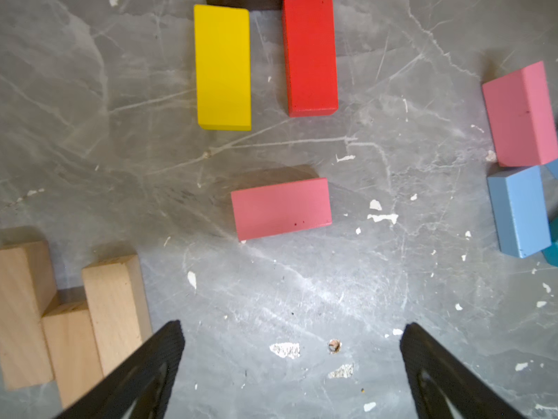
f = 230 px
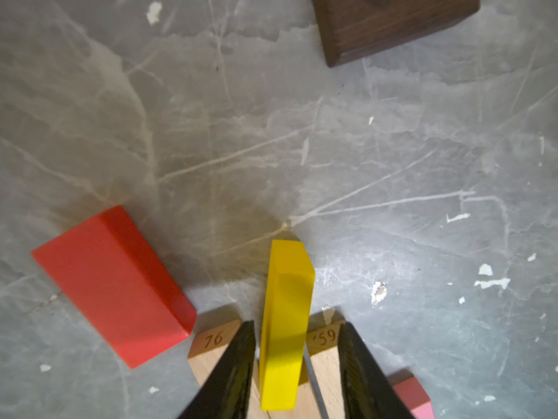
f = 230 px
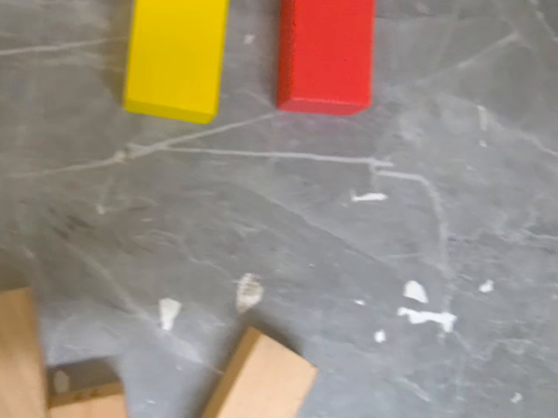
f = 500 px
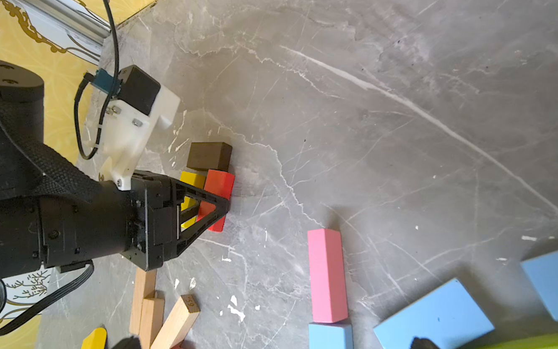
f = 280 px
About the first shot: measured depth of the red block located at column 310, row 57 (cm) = 14
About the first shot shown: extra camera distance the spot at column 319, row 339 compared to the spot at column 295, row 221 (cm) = 3
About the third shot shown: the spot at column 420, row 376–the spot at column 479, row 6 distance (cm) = 14
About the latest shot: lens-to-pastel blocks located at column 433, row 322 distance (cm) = 17
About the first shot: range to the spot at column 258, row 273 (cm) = 16
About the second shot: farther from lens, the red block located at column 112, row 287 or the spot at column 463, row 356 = spot at column 463, row 356
